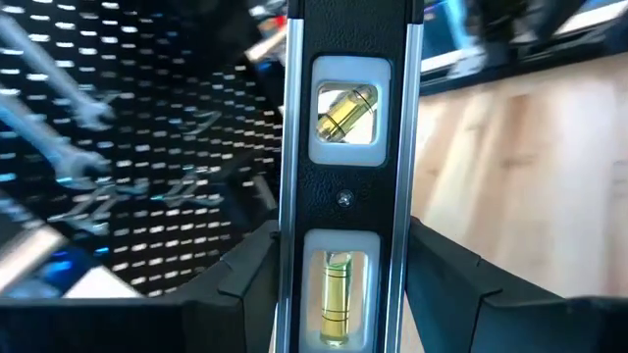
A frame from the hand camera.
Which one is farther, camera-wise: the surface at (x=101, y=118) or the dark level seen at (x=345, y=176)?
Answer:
the surface at (x=101, y=118)
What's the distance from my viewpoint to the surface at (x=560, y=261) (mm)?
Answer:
272mm
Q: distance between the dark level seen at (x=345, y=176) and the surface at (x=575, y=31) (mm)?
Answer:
604mm
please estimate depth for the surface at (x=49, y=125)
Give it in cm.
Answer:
28.1cm
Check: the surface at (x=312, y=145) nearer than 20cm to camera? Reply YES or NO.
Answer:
YES
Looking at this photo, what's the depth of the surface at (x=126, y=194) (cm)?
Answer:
32.8cm
